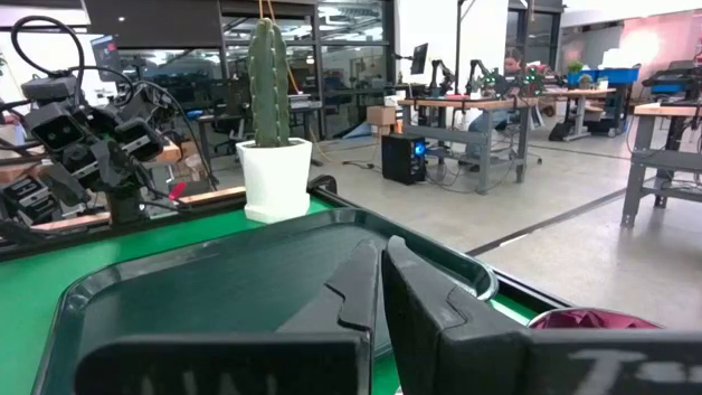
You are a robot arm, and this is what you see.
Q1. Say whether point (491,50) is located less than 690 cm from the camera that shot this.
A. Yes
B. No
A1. A

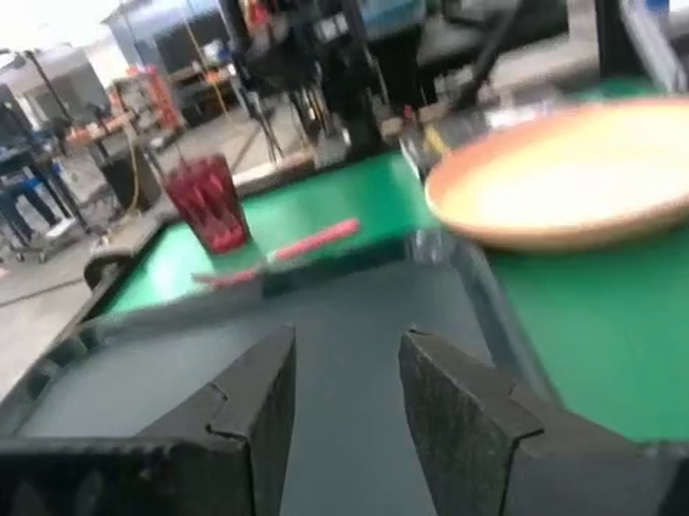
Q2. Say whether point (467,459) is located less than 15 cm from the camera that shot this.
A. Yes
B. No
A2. A

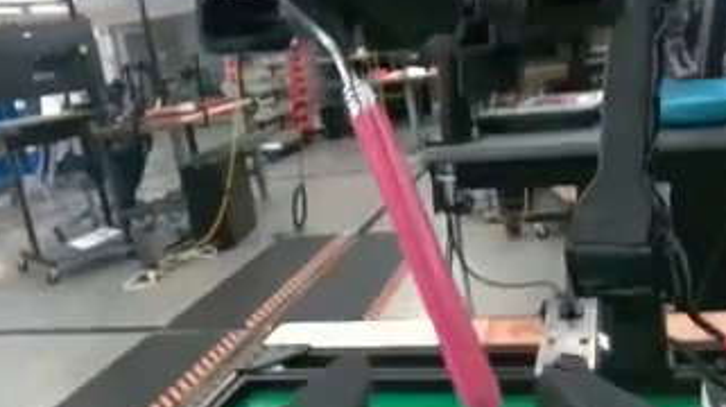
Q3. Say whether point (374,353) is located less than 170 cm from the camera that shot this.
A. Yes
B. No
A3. A

